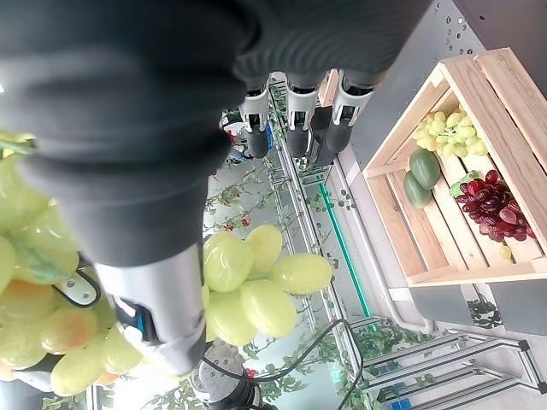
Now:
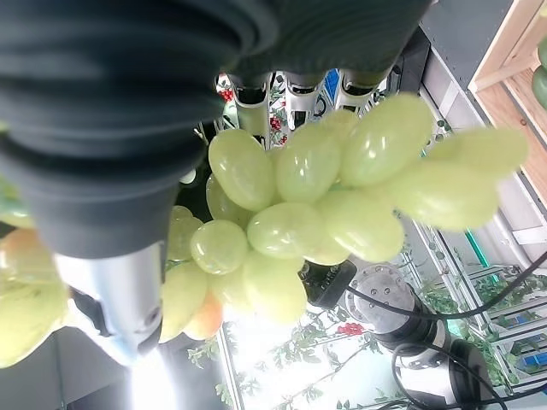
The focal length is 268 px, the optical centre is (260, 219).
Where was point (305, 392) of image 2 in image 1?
out of view
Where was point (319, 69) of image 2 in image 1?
moved
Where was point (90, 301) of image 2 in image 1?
on the gripper
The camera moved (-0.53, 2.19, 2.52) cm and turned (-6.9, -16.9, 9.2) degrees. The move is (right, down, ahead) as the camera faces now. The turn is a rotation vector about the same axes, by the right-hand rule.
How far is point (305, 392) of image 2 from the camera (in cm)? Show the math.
Match in image 1: out of view, so can't triangulate
Estimated depth ≈ 99.4 cm
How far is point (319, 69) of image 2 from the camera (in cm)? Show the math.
Match in image 1: it moved, so can't triangulate
Estimated depth ≈ 8.5 cm
